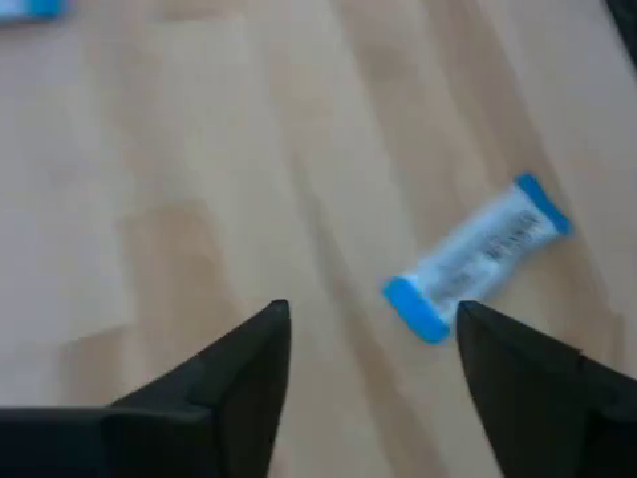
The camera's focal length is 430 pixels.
camera-to-pixel (252, 251) distance	20 centimeters.
distance pixel (441, 268) to pixel (400, 129)	7 centimeters.
depth to pixel (243, 27)	22 centimeters.
lens-to-pixel (402, 375) distance	20 centimeters.
measured distance pixel (402, 375) to pixel (508, 61)	17 centimeters.
depth of pixel (508, 61)	22 centimeters.
distance camera to pixel (3, 274)	20 centimeters.
